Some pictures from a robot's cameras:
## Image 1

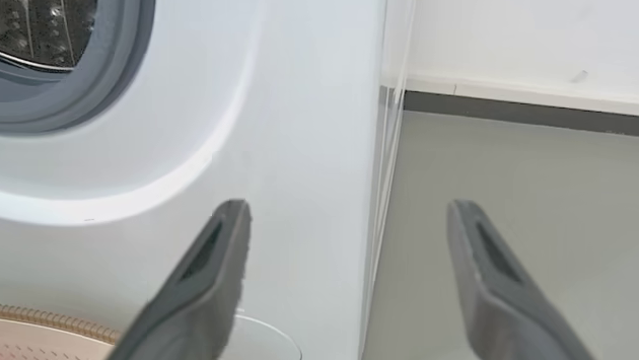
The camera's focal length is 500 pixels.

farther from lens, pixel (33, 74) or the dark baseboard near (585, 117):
The dark baseboard near (585, 117).
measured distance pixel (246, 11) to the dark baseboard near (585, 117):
80.5 cm.
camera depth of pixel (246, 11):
28.2 cm.
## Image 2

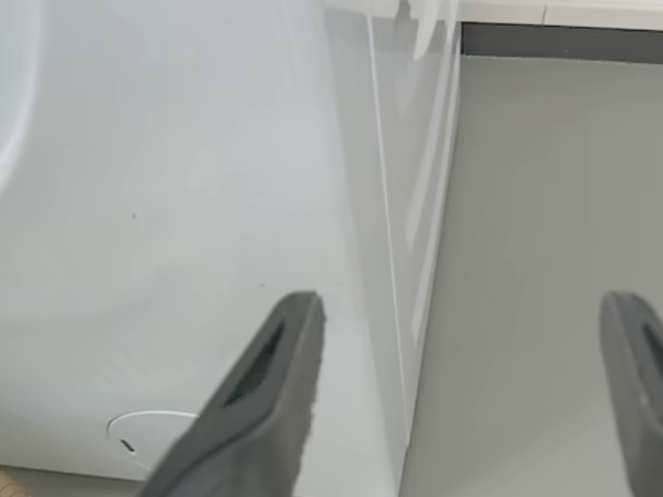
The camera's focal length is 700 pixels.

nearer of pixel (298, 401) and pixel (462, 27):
Pixel (298, 401).
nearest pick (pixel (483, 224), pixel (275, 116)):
Pixel (275, 116).
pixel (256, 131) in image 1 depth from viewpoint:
31.8 cm.
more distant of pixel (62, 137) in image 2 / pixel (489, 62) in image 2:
Pixel (489, 62) in image 2.
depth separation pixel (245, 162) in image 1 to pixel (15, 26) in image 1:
28.3 cm.
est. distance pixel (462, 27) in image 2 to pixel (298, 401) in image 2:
81.9 cm.
